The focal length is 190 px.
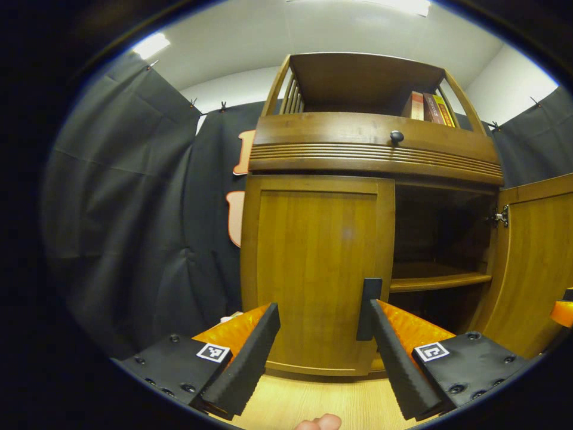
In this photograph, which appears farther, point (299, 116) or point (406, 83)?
point (406, 83)

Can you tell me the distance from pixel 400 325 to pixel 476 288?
454 mm

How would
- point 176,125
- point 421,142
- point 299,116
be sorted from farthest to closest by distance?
1. point 176,125
2. point 299,116
3. point 421,142

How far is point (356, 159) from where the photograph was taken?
320 millimetres

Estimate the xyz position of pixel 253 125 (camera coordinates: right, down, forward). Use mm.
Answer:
(-214, -589, 1006)

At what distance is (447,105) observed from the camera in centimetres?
38.9

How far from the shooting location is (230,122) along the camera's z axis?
42.18 inches

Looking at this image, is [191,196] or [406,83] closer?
[406,83]

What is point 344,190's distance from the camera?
32.5 centimetres

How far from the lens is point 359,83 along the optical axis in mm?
585

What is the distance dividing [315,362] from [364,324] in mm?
185

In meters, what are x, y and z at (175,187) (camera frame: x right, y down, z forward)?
(-0.631, -0.173, 0.931)

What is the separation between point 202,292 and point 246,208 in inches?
35.09

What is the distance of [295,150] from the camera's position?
0.355 m

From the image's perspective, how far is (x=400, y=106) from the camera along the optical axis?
2.098 feet

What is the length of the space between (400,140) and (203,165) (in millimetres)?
1048

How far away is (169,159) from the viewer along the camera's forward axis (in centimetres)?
88.1

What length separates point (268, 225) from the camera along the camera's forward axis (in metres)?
0.359

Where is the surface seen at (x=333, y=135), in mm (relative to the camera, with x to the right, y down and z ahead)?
(87, -179, 340)

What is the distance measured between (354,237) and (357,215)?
0.044 meters

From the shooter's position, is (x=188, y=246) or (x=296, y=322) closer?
(x=296, y=322)

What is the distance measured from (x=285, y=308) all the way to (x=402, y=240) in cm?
49.7

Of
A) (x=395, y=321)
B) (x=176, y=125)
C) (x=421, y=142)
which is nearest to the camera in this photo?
(x=395, y=321)
